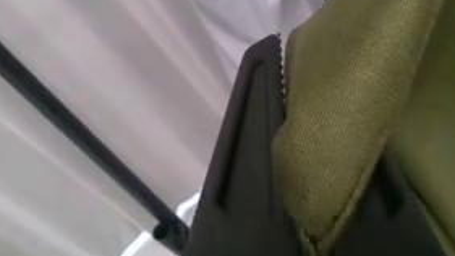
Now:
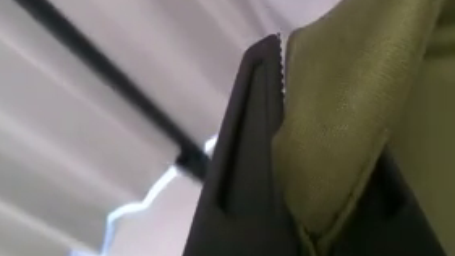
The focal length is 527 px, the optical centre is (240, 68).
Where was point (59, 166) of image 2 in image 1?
[28, 231]
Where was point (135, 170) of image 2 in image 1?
[106, 236]
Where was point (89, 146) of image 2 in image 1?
[61, 211]
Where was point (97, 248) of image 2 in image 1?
out of view
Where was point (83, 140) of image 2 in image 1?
[54, 204]
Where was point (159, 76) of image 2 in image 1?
[134, 140]
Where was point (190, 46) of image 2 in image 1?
[166, 109]
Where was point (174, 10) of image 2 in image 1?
[150, 74]
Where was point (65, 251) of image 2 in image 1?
out of view
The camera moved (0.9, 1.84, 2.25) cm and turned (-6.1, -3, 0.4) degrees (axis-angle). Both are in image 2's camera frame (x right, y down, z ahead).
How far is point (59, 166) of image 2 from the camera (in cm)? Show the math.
Same point in image 1: (28, 231)
Lens distortion: small
Corrected for the turn = (28, 231) rotated by (6.1, 3, -0.4) degrees = (65, 170)
Parallax in x = 65 - 59 = 6 px, too small to triangulate
Depth by eye ≈ 144.7 cm
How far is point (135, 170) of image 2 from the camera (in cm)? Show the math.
Same point in image 1: (106, 236)
Lens distortion: small
Corrected for the turn = (106, 236) rotated by (6.1, 3, -0.4) degrees = (139, 175)
Parallax in y = 175 - 170 = 5 px, too small to triangulate
Depth by eye ≈ 158.7 cm
